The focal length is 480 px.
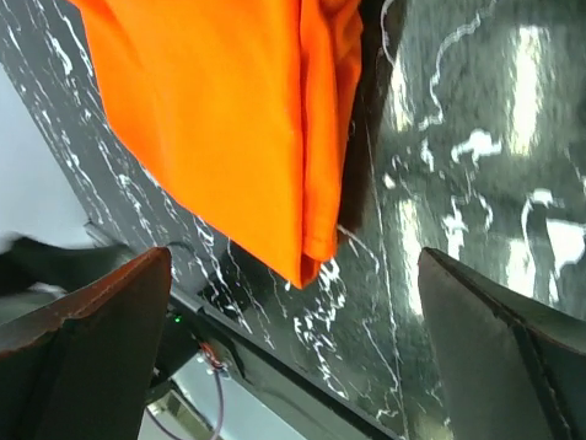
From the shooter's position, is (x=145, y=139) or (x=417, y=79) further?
(x=145, y=139)

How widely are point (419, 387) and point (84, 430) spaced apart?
0.28 metres

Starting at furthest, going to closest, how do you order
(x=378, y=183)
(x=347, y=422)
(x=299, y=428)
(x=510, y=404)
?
(x=299, y=428), (x=347, y=422), (x=378, y=183), (x=510, y=404)

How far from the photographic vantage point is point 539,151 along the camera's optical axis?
0.546ft

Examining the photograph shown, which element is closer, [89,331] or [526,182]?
[89,331]

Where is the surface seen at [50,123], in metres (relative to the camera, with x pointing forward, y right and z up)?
(0.605, -0.307, 0.123)

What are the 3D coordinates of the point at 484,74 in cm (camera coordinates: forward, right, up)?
(16.4, 6.7, 5.1)

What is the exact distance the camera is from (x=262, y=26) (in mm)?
176

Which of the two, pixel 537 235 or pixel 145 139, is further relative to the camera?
pixel 145 139

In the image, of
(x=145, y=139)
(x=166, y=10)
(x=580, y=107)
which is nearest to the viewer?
(x=580, y=107)

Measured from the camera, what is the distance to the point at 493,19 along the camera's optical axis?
0.15 m

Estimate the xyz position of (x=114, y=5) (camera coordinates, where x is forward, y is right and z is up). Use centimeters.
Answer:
(23.5, -8.9, 10.7)

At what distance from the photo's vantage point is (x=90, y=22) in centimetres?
29.3

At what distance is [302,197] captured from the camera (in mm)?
240

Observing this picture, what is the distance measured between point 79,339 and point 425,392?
0.931ft

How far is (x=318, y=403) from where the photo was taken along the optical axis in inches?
19.13

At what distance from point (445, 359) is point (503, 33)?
4.08 inches

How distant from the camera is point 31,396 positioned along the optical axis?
0.07 meters

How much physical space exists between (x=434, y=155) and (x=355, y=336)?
18.5 cm

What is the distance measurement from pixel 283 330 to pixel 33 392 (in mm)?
376

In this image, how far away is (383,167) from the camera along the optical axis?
22.6 centimetres

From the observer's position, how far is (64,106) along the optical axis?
0.52 metres

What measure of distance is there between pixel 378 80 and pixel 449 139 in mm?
38
